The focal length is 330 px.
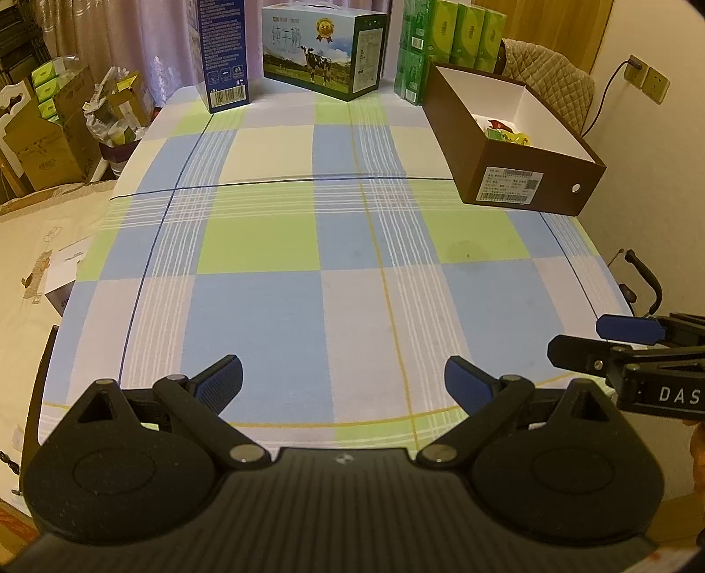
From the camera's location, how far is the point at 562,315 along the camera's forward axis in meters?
0.357

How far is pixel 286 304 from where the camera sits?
1.143ft

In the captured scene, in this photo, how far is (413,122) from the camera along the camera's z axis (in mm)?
615

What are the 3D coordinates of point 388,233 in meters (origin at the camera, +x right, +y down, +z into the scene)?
(0.057, -0.060, 0.421)

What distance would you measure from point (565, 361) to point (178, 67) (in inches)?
73.43

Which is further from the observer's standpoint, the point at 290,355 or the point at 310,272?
the point at 310,272

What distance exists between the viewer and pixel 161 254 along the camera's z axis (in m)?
0.377

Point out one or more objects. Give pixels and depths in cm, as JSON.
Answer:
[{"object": "checked tablecloth", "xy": [308, 264], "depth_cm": 38.3}, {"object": "brown shoebox", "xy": [528, 176], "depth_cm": 41.8}, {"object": "blue carton", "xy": [222, 53], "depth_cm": 50.1}]

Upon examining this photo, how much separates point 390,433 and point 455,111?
1.581ft

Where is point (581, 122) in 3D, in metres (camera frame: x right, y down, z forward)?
(0.805, -0.533, 0.804)

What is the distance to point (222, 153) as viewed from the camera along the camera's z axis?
20.20 inches

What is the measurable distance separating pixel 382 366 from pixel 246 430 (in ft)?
0.468

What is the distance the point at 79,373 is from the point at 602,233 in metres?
1.316

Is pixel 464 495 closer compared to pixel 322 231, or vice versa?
pixel 464 495

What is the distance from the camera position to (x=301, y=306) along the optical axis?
0.347 metres

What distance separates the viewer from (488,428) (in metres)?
0.068

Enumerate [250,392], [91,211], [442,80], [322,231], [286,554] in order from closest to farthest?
1. [286,554]
2. [250,392]
3. [322,231]
4. [442,80]
5. [91,211]

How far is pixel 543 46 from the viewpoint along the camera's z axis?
65.4 cm
